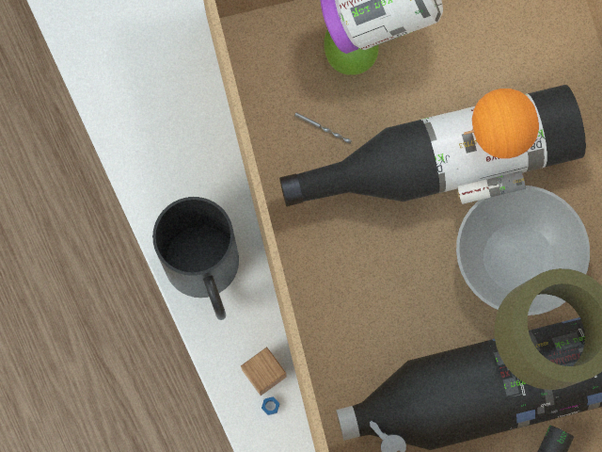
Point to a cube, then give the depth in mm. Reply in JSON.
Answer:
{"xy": [263, 371], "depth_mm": 1476}

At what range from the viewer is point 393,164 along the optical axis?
4.851ft

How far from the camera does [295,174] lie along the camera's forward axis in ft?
4.933

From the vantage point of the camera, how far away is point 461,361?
1.427 m

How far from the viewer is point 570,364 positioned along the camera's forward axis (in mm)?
1416

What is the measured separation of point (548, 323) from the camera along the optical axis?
1.514 m

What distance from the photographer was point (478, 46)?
62.35 inches

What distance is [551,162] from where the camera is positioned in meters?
1.508

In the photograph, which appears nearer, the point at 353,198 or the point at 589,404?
the point at 589,404

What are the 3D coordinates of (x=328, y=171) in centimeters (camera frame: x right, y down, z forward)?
(2.7, -5.4, 149.8)

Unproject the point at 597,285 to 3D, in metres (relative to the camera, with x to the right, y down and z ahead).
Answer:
(0.271, 0.055, 1.382)

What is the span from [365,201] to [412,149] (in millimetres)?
93

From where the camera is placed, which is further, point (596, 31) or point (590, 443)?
point (596, 31)

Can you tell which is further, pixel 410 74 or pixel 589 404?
pixel 410 74

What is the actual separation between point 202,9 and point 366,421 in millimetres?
475

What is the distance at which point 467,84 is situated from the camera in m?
1.574

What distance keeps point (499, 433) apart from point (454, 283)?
15.5 cm

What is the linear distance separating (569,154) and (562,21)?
0.554 feet
